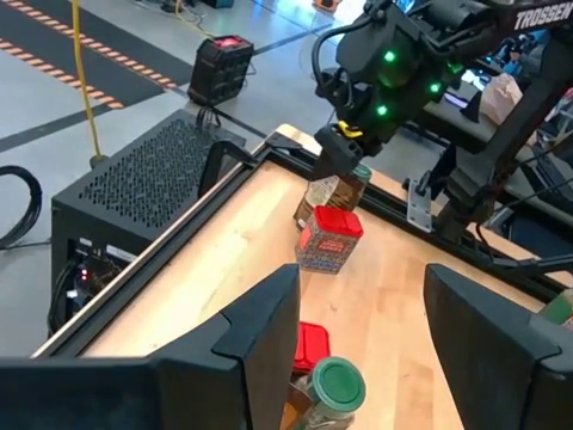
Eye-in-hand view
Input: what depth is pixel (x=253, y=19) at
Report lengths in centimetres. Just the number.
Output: 486.6
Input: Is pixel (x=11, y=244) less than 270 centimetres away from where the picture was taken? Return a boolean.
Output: true
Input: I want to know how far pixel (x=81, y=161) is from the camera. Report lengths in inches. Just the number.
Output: 75.0
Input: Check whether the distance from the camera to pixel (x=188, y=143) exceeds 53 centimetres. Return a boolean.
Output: true
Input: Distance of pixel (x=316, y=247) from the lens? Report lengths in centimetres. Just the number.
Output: 51.4
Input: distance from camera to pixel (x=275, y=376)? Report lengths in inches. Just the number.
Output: 3.1
